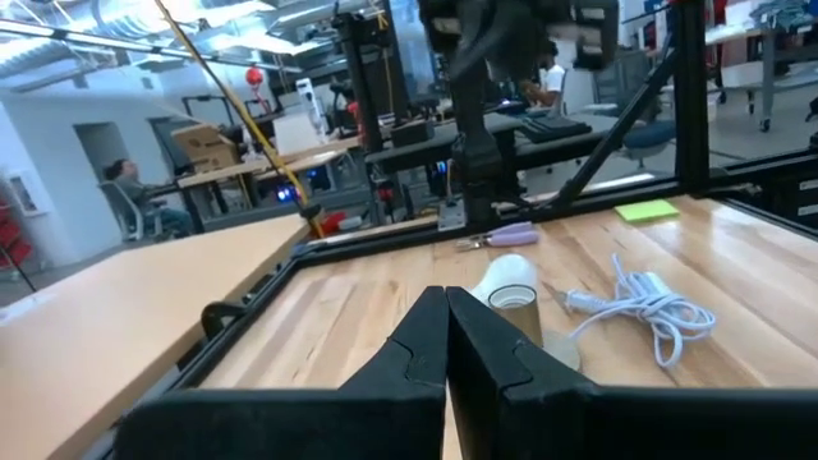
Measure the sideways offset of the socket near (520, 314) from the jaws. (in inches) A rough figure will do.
right: 3 in
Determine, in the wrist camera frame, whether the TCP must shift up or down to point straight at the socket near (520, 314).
down
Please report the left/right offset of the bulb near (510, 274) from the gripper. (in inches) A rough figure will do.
right: 4 in
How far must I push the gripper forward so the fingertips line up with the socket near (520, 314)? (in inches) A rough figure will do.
8 in
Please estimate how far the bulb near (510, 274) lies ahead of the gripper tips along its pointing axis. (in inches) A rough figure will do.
12 in
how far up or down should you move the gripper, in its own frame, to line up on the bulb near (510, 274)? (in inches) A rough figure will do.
down: 5 in
